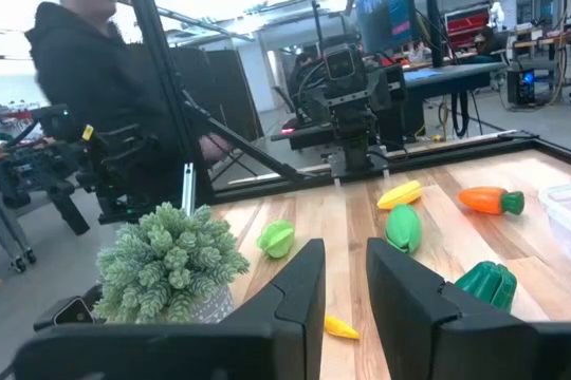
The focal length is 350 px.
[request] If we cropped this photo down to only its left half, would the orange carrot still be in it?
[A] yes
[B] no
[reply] B
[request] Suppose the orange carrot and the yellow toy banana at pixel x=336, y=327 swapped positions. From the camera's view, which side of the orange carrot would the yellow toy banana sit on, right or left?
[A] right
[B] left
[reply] A
